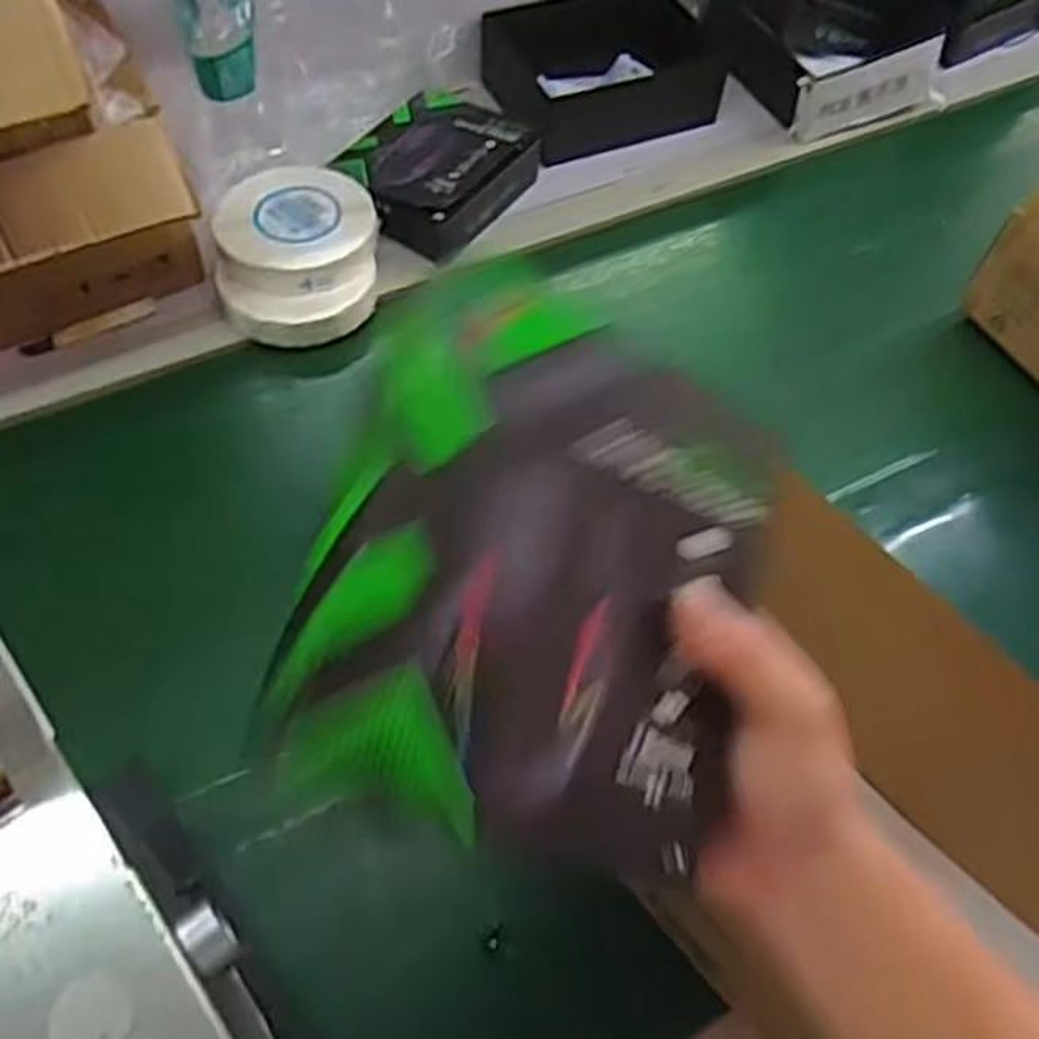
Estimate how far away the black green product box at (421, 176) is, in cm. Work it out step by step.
Opposite edges: (381, 234), (522, 123)
Physical span ~ 19.2 cm
Span in the image = sqrt((522 - 381)**2 + (234 - 123)**2) = 179 px
Focal length ~ 960 px
Depth = focal length * physical span / span in the image = 960 * 19.2 / 179 = 103.0 cm
